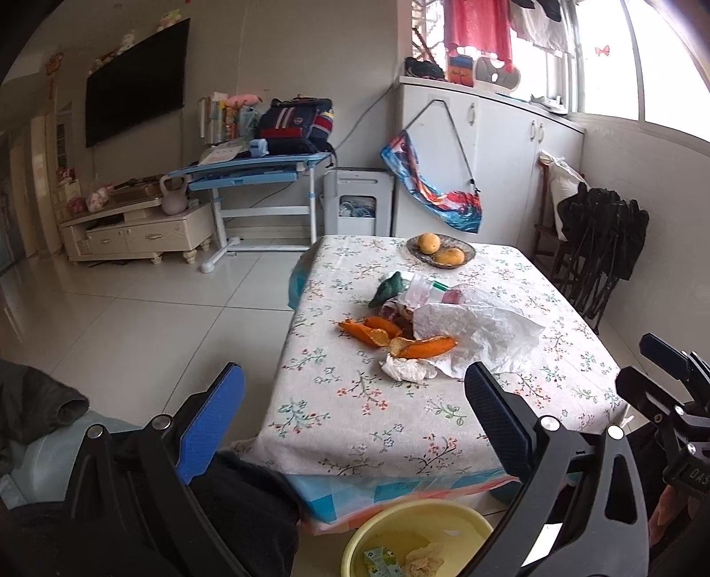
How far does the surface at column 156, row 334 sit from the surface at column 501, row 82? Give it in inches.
92.2 inches.
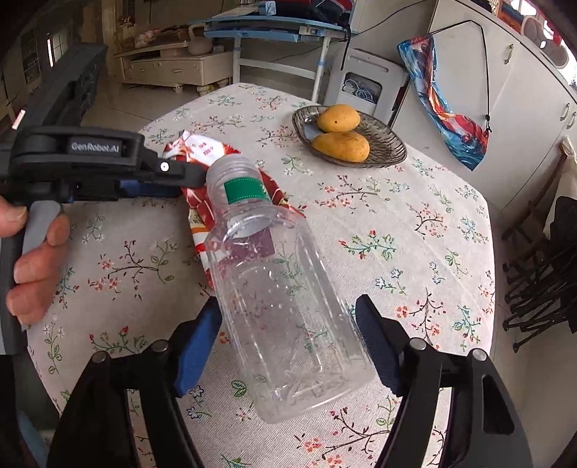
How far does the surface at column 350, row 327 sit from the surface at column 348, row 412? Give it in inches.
2.8 inches.
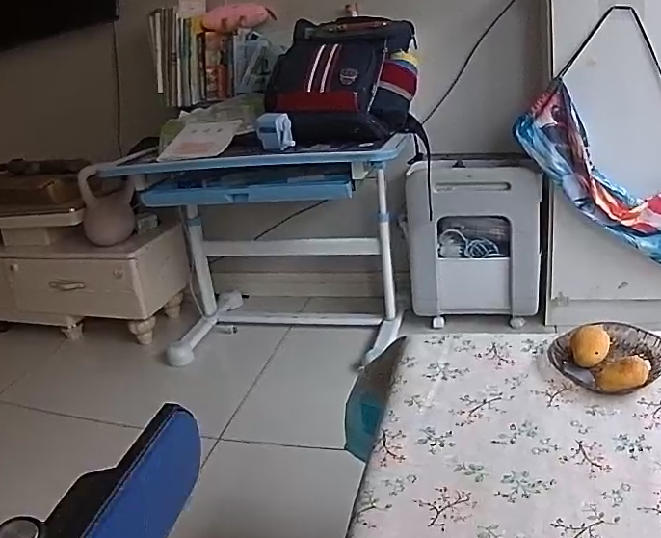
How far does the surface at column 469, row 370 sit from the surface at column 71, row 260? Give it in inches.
56.8 inches.
